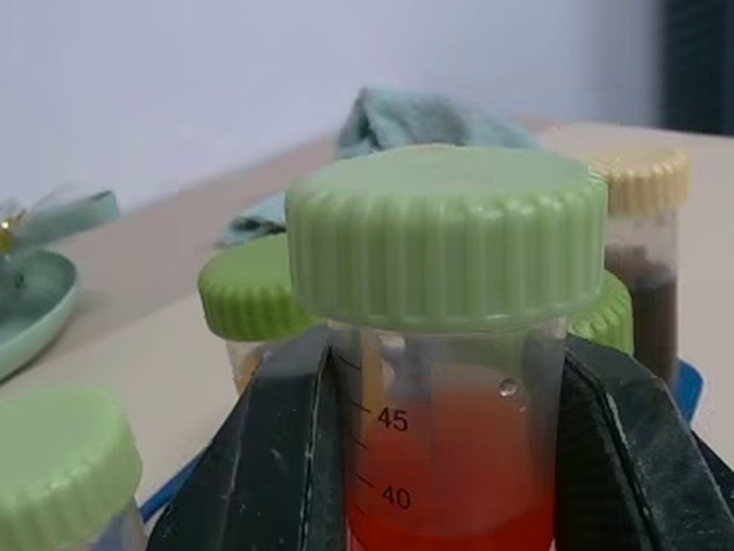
Range to the red tube near (447, 542), in m? Return JSON.
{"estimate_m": 0.083}
Estimate depth: the point at (34, 331). Measure in m. Return JSON.
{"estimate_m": 0.409}
How far is the point at (372, 506) from me, looking through this camera, in m? Return JSON.
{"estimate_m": 0.085}
How far does the point at (128, 321) lie from the point of view of this shot, in m? Return JSON.
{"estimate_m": 0.447}
How much distance lies between the red tube near (447, 542) and the point at (128, 321), point to point, in m? Return JSON.
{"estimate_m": 0.392}
Need depth of the point at (526, 189) from the camera. Measure in m. Return JSON.
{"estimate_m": 0.072}
